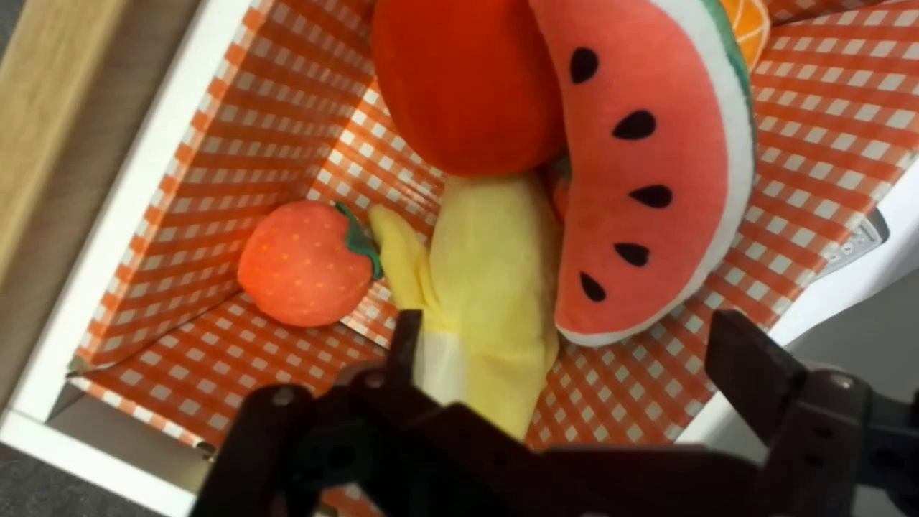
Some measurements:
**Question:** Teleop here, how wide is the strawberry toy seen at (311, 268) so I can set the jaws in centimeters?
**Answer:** 5.3 cm

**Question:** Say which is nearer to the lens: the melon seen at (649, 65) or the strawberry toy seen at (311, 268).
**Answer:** The melon

